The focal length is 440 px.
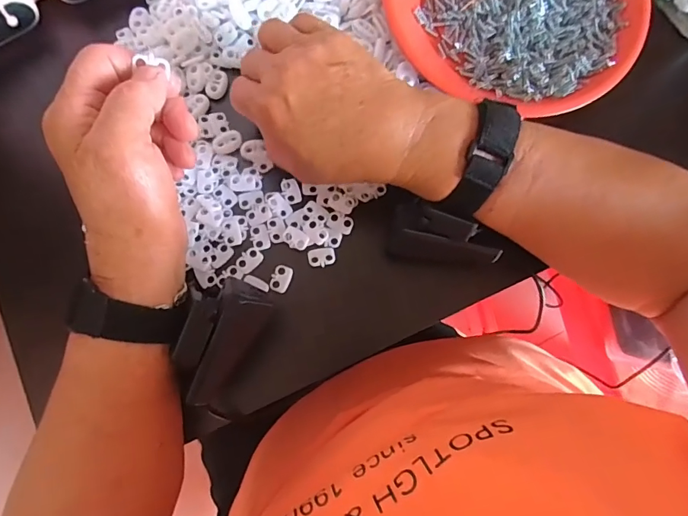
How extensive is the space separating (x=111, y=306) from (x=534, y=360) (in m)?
0.338

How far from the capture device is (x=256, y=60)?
0.280 meters

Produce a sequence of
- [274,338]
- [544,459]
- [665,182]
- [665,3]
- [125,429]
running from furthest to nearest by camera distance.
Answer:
[665,3] → [274,338] → [665,182] → [125,429] → [544,459]

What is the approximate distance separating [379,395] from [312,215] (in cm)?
14.1

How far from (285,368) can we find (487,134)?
0.197 m

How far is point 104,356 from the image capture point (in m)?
0.219

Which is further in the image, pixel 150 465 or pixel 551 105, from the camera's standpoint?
pixel 551 105

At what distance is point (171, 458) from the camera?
0.259 meters

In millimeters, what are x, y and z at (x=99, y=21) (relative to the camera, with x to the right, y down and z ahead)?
(-208, -201, 367)

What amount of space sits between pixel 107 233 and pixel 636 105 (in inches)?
17.30

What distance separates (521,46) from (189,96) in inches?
10.02

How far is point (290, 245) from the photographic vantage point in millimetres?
313

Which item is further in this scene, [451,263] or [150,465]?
[451,263]

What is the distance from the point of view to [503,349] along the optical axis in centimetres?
39.7

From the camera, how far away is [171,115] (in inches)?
9.66

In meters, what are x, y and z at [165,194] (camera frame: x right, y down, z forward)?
(-0.088, -0.031, 0.213)

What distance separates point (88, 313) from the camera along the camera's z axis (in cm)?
21.1

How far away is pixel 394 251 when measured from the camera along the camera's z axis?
0.322m

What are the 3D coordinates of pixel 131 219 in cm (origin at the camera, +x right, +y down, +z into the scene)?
(-10.1, -1.8, 20.5)

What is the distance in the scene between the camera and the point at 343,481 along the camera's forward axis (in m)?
0.243

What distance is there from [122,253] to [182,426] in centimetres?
12.2

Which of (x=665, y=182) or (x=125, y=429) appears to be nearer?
(x=125, y=429)

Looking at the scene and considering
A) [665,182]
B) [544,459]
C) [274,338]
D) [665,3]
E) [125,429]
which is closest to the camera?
[544,459]
